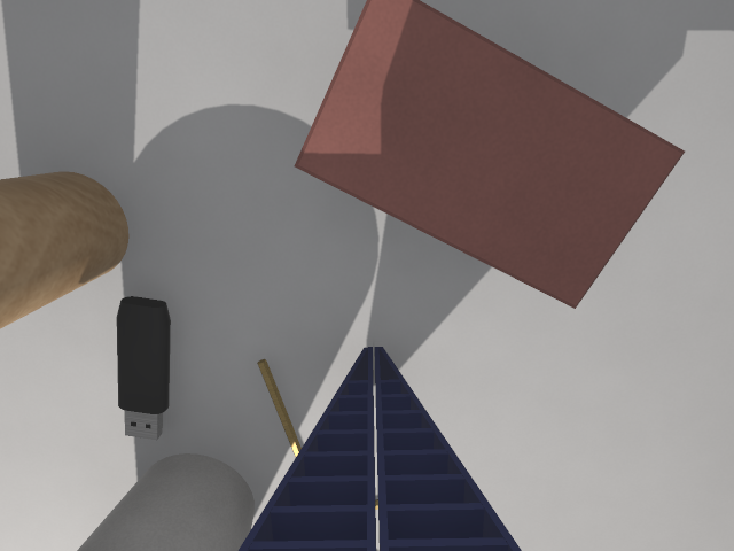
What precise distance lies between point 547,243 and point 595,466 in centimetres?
12.1

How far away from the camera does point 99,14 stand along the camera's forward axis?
131 mm

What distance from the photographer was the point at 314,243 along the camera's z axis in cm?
14.9

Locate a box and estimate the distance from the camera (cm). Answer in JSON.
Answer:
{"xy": [482, 149], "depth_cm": 8.9}

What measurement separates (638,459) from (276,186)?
0.538ft

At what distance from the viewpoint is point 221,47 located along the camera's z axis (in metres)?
0.132

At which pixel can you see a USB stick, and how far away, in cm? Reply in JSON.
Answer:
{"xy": [143, 364], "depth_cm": 15.6}

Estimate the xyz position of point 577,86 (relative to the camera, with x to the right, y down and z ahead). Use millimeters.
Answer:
(61, -55, 132)

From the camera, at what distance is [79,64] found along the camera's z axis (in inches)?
5.31

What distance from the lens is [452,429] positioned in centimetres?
16.9

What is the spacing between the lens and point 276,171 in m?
0.142

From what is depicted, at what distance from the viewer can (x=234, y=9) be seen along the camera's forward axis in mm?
129

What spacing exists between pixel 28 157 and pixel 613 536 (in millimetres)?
251

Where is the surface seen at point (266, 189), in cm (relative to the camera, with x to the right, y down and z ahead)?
(-3.2, -2.7, 14.4)

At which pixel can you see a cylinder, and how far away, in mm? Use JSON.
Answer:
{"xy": [55, 239], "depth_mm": 116}

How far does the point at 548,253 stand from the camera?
95mm

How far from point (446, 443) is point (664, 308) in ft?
0.319
